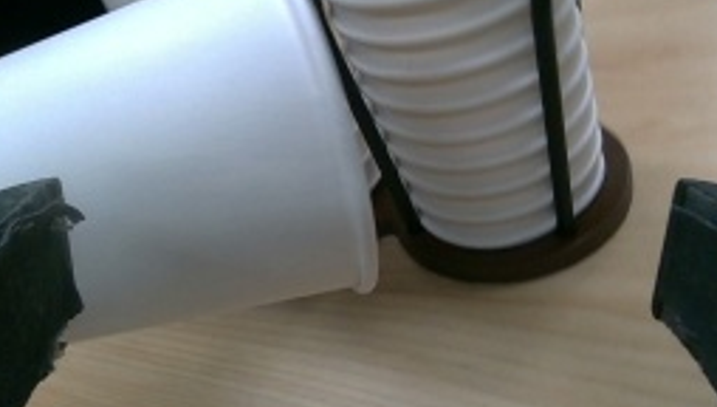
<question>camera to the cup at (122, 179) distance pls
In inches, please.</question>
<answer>5.7 inches</answer>
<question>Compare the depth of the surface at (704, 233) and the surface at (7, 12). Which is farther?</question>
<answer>the surface at (7, 12)</answer>
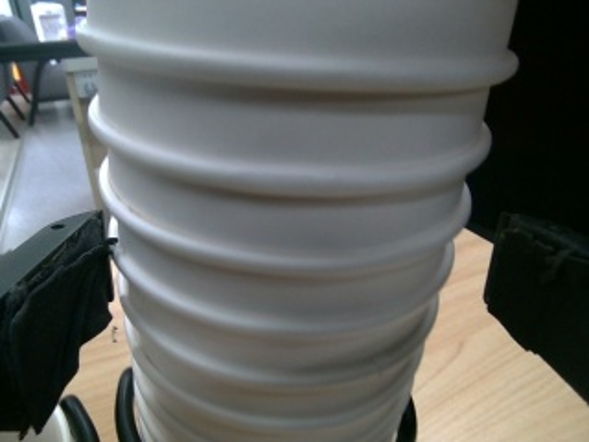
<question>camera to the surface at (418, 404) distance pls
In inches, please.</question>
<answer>11.2 inches</answer>
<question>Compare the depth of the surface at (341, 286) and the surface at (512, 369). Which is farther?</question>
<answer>the surface at (512, 369)</answer>
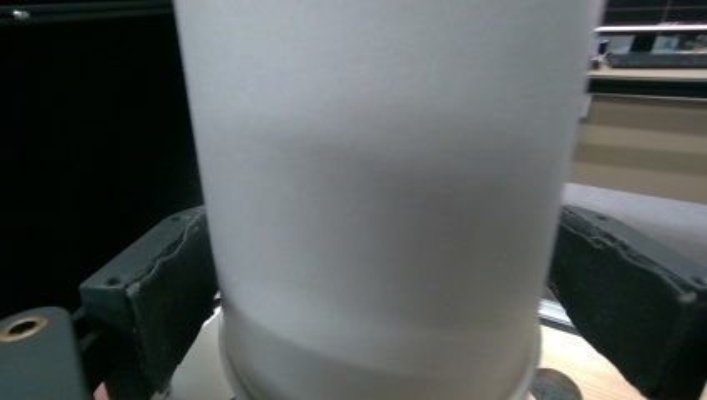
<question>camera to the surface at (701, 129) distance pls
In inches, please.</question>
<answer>45.8 inches</answer>
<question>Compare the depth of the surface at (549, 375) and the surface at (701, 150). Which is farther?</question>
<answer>the surface at (701, 150)</answer>
